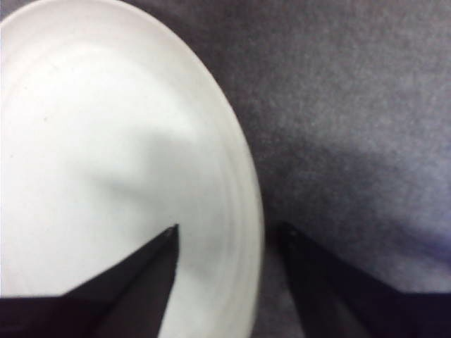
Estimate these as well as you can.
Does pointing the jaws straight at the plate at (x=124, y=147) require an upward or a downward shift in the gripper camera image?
up
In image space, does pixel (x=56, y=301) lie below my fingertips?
yes
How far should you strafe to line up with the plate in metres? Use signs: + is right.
-0.051
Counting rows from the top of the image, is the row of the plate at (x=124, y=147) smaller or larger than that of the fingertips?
smaller
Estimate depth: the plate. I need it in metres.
0.154
